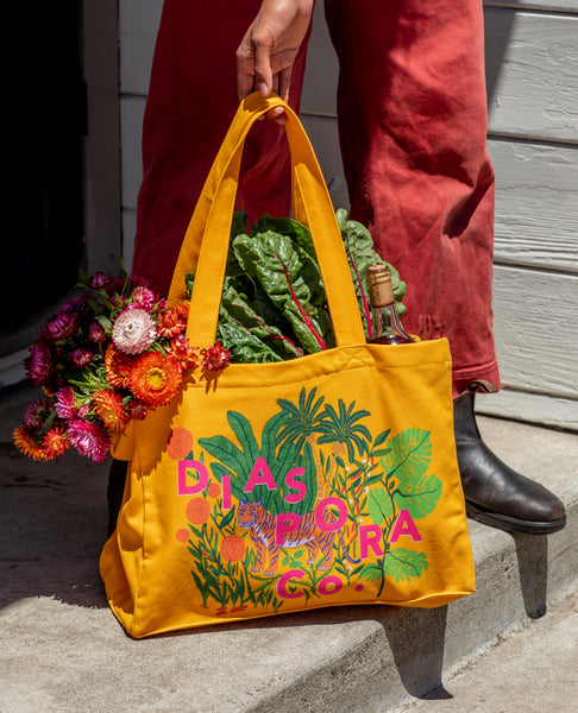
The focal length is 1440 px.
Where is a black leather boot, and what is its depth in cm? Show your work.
Pixel: (500, 483)
Edge pixels: (453, 402), (540, 534)
Apparent span = √((540 - 453)² + (534 - 402)²) = 158 px
Real span ≈ 21.8 cm
Distance = focal length · real span / apparent span = 1440 · 21.8 / 158 = 198.7 cm
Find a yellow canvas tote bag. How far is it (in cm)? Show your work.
Pixel: (290, 455)
Edge pixels: (281, 612), (295, 118)
Apparent span = √((295 - 281)² + (612 - 118)²) = 494 px
Real span ≈ 57.9 cm
Distance = focal length · real span / apparent span = 1440 · 57.9 / 494 = 168.8 cm
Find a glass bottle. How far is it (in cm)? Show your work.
Pixel: (384, 309)
Edge pixels: (375, 265), (391, 344)
Apparent span = √((391 - 375)² + (344 - 265)²) = 81 px
Real span ≈ 9.7 cm
Distance = focal length · real span / apparent span = 1440 · 9.7 / 81 = 172.4 cm
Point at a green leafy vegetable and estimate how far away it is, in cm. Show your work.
Pixel: (286, 288)
Edge pixels: (219, 321), (371, 247)
Apparent span = √((371 - 219)² + (321 - 247)²) = 169 px
Real span ≈ 20.2 cm
Distance = focal length · real span / apparent span = 1440 · 20.2 / 169 = 172.1 cm
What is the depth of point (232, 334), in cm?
167.9
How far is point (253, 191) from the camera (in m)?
2.046
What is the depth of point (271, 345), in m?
1.717
